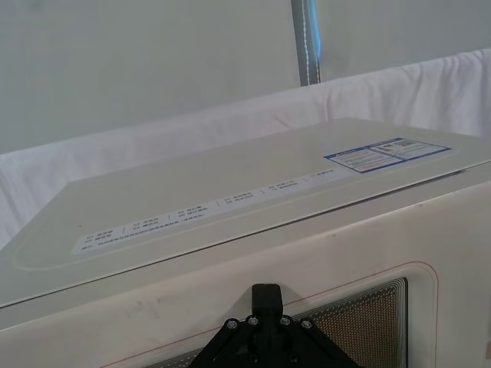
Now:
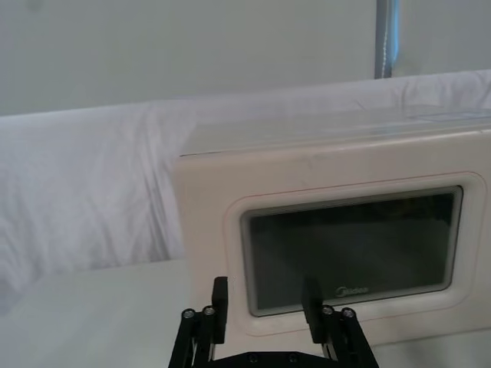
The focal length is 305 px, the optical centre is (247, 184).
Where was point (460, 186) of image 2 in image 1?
[403, 278]
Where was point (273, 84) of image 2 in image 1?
[185, 99]
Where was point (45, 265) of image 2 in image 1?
out of view
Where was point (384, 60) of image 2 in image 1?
[307, 58]
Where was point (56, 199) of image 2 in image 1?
out of view
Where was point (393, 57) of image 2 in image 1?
[317, 54]
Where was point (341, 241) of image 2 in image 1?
out of view
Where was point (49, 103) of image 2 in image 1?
out of view
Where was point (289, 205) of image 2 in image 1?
out of view
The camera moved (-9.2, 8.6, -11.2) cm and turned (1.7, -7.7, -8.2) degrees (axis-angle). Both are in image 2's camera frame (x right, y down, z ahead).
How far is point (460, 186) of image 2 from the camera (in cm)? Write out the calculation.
Same point in image 1: (403, 278)
Lens distortion: small
With the camera's turn undone = (403, 278) rotated by (-1.7, 7.7, 8.2) degrees = (443, 323)
Parallax in y = 323 - 186 = 137 px
Pixels from centre = 323 - 184 = 139 px
Depth = (focal length * move down - pixels from centre * move ahead) / parallax = (305 * 8.6 - 139 * (-11.2)) / 137 = (2623 - (-1556.8)) / 137 = 4179.8 / 137 = 30.5 cm
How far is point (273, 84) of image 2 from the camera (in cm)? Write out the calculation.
Same point in image 1: (185, 99)
Lens distortion: small
With the camera's turn undone = (185, 99) rotated by (-1.7, 7.7, 8.2) degrees = (239, 105)
Parallax in x = 239 - 273 = -34 px
Pixels from centre = 239 - 247 = -8 px
Depth = (focal length * move right - pixels from centre * move ahead) / parallax = (305 * (-9.2) - (-8) * (-11.2)) / (-34) = (-2806 - 89.6) / (-34) = -2895.6 / (-34) = 85.2 cm
